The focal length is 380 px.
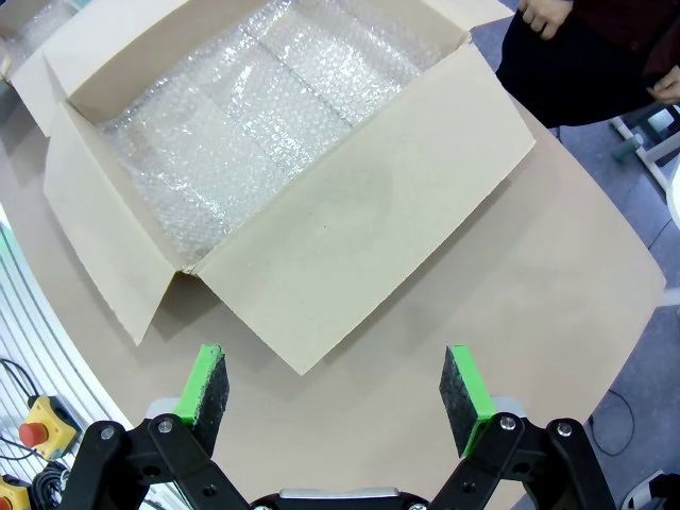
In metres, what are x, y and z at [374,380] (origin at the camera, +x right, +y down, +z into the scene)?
(0.034, 0.117, 0.367)

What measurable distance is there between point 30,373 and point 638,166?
2.140m

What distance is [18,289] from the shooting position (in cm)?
46.9

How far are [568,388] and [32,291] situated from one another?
2.498 feet

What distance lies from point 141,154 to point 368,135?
26.6 centimetres

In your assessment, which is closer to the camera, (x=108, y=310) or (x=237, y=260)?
(x=237, y=260)

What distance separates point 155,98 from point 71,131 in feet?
0.432

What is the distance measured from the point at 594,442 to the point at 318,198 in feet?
4.467

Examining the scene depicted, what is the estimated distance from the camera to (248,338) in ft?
1.214

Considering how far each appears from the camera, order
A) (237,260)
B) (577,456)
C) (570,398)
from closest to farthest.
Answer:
(577,456), (237,260), (570,398)

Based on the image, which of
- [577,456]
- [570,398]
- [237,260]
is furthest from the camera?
[570,398]

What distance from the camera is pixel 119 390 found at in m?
0.356

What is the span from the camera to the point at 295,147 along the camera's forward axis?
15.52 inches

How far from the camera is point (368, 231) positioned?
0.315m

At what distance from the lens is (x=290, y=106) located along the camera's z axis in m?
0.400

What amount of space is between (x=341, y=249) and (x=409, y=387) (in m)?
0.161

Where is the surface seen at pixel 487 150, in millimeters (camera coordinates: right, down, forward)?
(141, -108, 341)

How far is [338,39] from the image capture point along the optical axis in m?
0.409

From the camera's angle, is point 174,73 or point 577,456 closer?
point 577,456

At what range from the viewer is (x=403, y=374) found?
1.210ft

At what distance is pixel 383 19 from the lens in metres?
0.389

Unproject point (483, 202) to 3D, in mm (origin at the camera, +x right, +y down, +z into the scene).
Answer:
(158, -67, 402)
